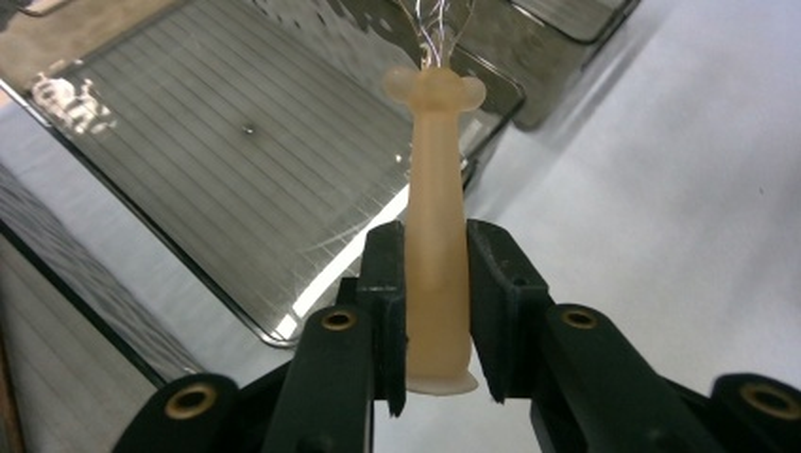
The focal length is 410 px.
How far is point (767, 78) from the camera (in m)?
0.31
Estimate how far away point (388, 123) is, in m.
0.26
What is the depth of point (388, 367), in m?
0.07
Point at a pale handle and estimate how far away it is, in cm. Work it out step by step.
Pixel: (435, 234)
Edges: (433, 66), (456, 394)
Apparent size = √((456 − 433)² + (394 − 66)²) = 329 px
Real size ≈ 7.0 cm
Depth = focal length × real size ÷ apparent size = 410 × 7.0 ÷ 329 = 8.7 cm
